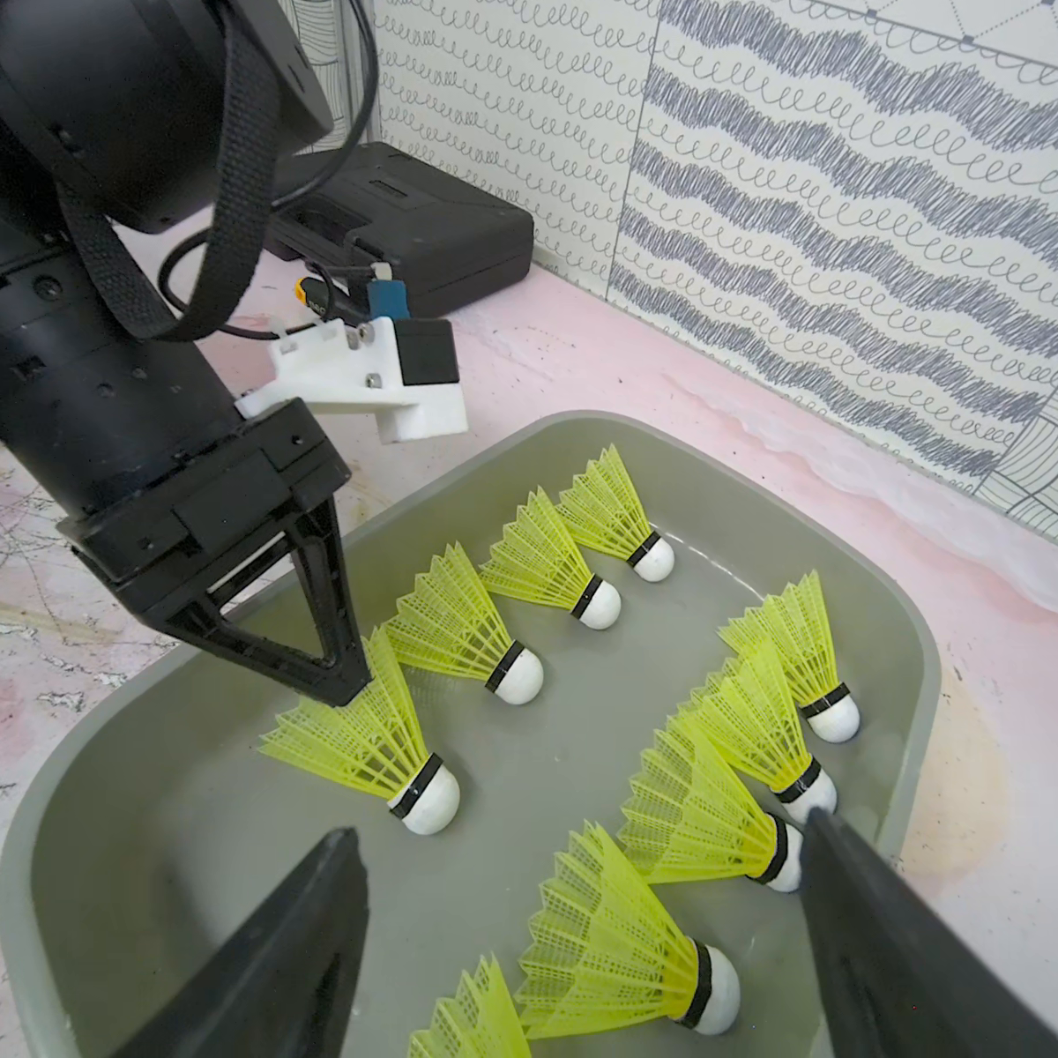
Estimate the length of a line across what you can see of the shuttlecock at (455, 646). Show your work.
Physical span ≈ 4.2 cm
Endpoints: (424, 668), (500, 616)
Apparent span = √((500 − 424)² + (668 − 616)²) = 92 px
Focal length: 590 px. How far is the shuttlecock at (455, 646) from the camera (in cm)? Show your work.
Depth = focal length × physical span ÷ apparent span = 590 × 4.2 ÷ 92 = 26.9 cm
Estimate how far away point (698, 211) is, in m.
0.564
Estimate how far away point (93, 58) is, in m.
0.128
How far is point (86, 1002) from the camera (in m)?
0.170
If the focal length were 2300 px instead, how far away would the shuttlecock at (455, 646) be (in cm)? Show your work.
Depth = focal length × physical span ÷ apparent span = 2300 × 4.2 ÷ 92 = 105.0 cm
